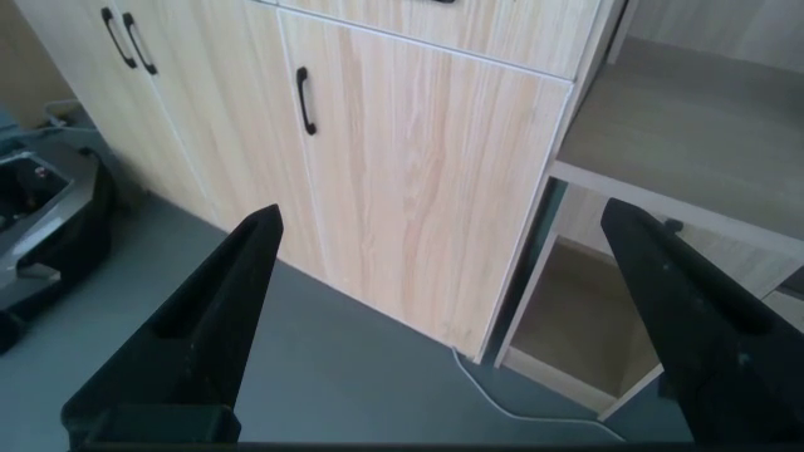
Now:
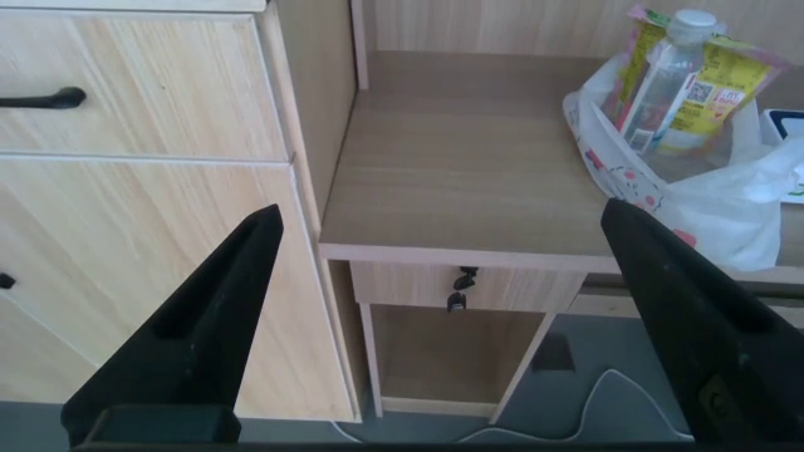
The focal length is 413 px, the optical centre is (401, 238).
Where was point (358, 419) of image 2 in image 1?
[478, 359]
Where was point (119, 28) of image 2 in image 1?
out of view
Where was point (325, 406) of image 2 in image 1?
[464, 328]
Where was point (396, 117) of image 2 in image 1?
[636, 91]
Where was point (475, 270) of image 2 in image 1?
[681, 225]
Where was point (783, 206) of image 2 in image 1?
out of view
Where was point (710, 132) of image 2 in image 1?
out of view
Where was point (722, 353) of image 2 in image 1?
on the gripper
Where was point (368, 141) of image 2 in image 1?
[607, 102]
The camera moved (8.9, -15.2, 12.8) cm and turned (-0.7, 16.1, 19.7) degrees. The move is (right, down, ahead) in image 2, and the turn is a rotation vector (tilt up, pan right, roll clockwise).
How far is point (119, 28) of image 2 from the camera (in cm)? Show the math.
In image 1: out of view, so can't triangulate
Depth by eye ≈ 28.4 cm
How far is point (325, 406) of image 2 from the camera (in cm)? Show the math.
In image 1: (464, 328)
Lens distortion: small
With the camera's turn undone = (464, 328) rotated by (0.7, -16.1, -19.7) degrees = (375, 315)
Shift in y = 315 − 406 = -91 px
Pixels from centre = 315 − 238 = 77 px
Depth = (focal length × move down − pixels from centre × move ahead) / shift = (413 × (-15.2) − 77 × 12.8) / (-91) = (-6277.6 − 985.6) / (-91) = -7263.2 / (-91) = 79.8 cm
